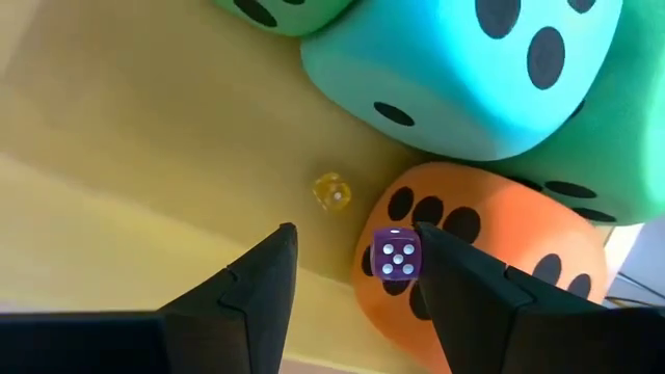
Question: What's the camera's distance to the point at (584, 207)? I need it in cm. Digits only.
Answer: 13.8

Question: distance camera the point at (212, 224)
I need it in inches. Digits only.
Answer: 5.9

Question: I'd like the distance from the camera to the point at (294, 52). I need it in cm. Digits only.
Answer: 15.0

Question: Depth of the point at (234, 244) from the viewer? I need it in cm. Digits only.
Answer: 15.7

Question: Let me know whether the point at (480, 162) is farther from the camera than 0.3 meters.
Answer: nope

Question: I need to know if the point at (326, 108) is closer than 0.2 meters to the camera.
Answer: yep

